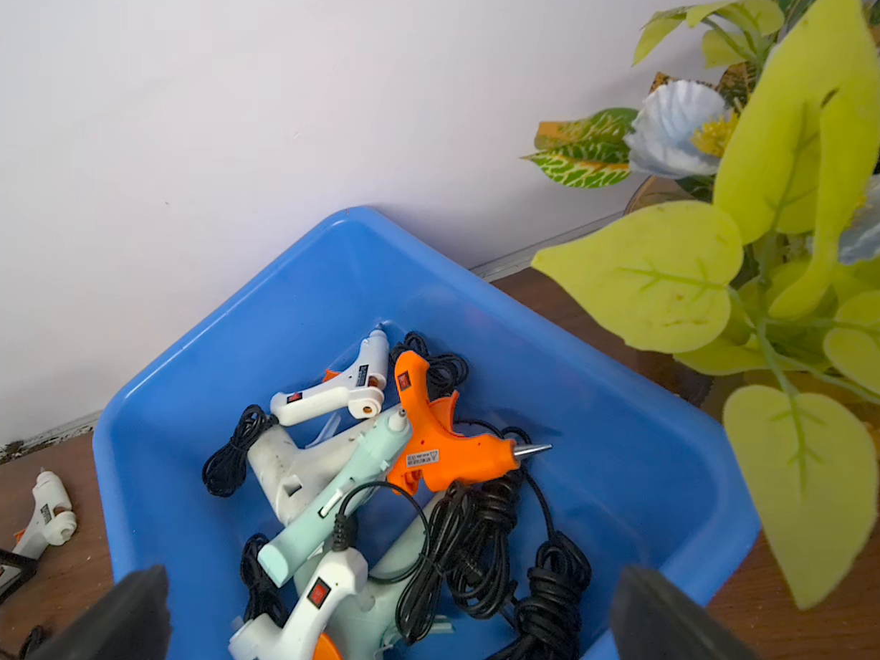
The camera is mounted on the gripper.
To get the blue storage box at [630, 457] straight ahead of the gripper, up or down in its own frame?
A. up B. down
B. down

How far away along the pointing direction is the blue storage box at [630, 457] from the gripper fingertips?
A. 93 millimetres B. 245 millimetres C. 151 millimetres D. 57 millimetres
C. 151 millimetres

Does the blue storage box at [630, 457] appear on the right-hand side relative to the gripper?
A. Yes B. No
A. Yes

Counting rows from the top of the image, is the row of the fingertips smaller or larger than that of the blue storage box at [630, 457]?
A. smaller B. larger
B. larger

